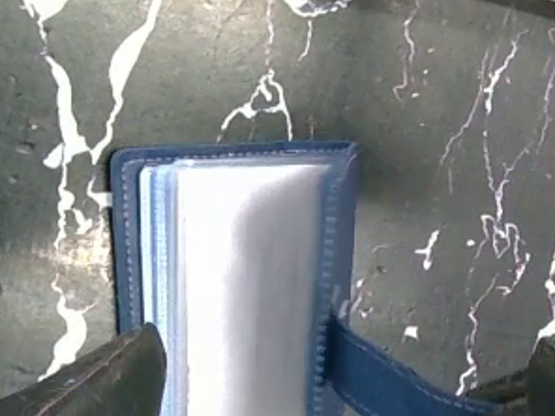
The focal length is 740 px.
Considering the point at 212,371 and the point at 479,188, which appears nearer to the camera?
the point at 212,371

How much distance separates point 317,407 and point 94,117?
12.5 centimetres

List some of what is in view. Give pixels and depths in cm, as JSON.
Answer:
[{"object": "pale grey credit card", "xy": [242, 313], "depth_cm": 25.0}]

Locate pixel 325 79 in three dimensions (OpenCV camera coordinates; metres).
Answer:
(0.017, -0.044, 0.254)

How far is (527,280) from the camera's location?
30.7 centimetres

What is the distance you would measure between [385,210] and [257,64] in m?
0.073

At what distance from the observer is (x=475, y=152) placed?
0.282 m

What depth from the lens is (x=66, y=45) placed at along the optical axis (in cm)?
22.5

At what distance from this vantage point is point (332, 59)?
0.833 feet

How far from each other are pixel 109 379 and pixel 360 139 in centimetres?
16.3

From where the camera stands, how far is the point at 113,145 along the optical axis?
0.235 m

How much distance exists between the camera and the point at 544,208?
0.301m

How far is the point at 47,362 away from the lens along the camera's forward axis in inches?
9.60

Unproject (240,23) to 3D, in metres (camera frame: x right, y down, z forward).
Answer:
(-0.011, -0.058, 0.240)

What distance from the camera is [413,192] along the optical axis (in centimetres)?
27.7

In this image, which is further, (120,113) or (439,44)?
(439,44)

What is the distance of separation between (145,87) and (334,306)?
95 millimetres

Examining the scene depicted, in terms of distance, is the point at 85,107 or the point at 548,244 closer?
the point at 85,107
